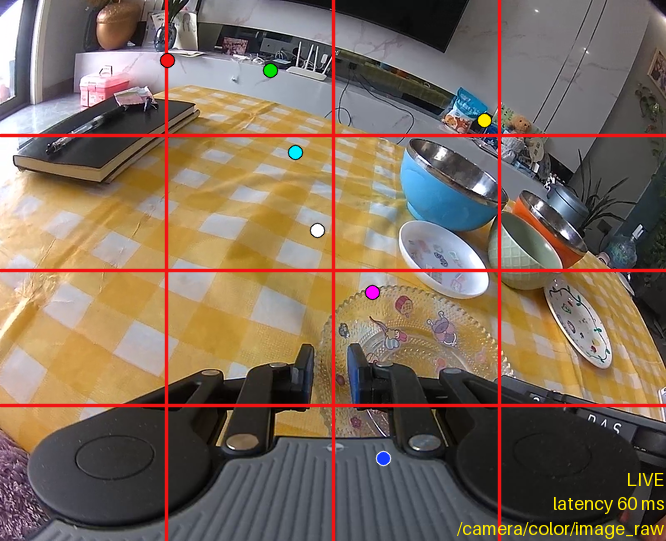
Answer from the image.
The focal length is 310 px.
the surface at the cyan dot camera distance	0.35 m
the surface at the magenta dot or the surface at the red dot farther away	The surface at the red dot
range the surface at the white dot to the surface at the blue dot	0.22 m
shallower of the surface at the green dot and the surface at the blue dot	The surface at the blue dot
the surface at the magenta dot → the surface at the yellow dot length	1.78 m
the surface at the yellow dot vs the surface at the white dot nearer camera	The surface at the white dot
